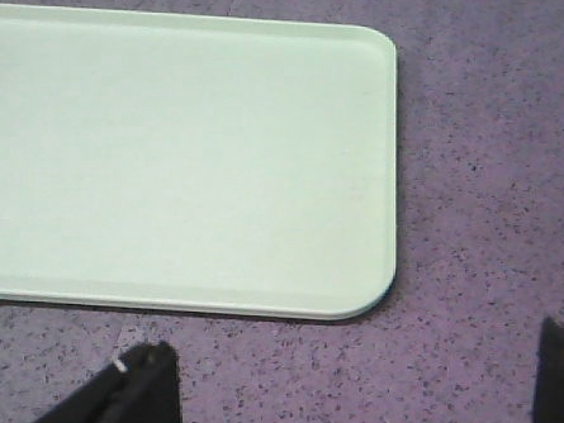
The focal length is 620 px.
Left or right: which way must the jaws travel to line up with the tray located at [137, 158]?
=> Relative to the end effector, the tray located at [137, 158] falls on the left.
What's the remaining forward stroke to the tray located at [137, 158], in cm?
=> In the gripper's forward direction, the gap from the tips to the tray located at [137, 158] measures 27.1 cm.
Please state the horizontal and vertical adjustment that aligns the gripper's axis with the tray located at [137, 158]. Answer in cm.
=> The sideways and vertical offset from the gripper's axis to the tray located at [137, 158] is 12.9 cm to the left and 3.2 cm down.
